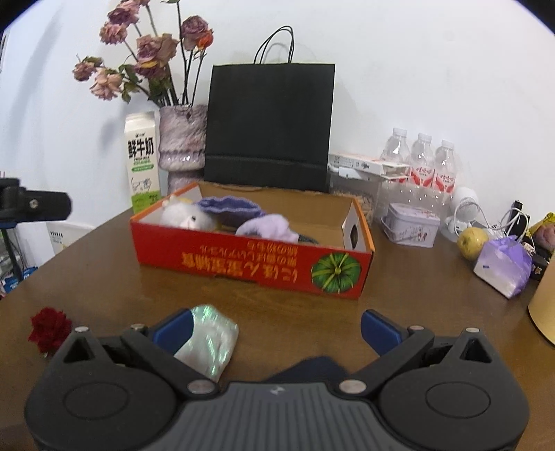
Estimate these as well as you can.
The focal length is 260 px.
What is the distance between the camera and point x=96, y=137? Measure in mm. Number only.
643
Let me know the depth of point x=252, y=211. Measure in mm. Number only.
335
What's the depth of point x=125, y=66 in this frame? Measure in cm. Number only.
39.3
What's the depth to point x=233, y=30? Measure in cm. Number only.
45.3
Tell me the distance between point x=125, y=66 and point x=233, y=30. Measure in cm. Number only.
27.3
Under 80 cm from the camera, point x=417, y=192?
yes
